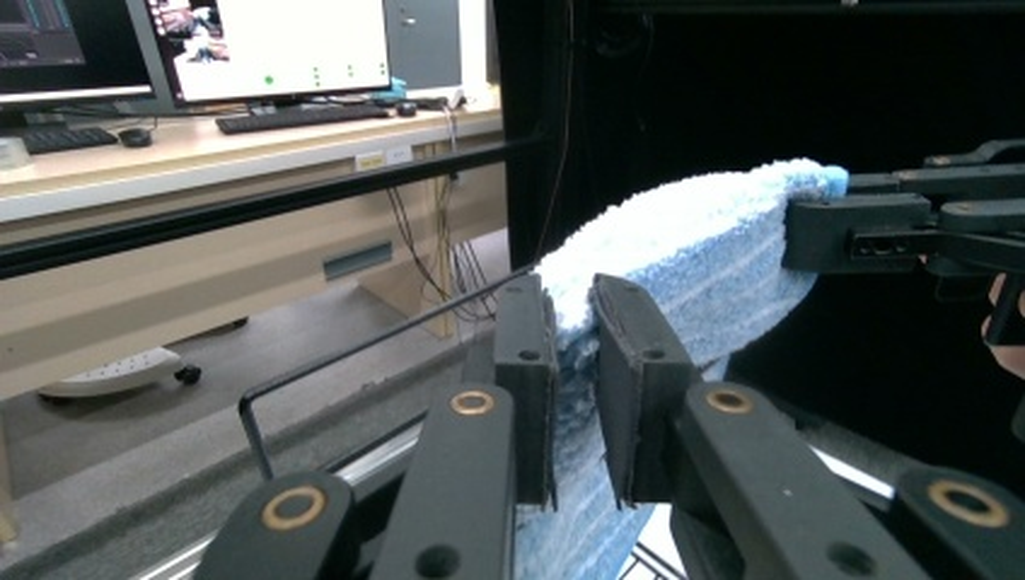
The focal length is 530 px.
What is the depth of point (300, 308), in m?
2.00
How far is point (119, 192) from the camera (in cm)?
101.5
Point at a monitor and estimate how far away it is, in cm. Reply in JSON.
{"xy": [247, 51], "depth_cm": 141.1}
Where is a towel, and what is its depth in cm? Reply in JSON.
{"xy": [724, 281], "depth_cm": 15.3}
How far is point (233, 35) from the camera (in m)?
1.38
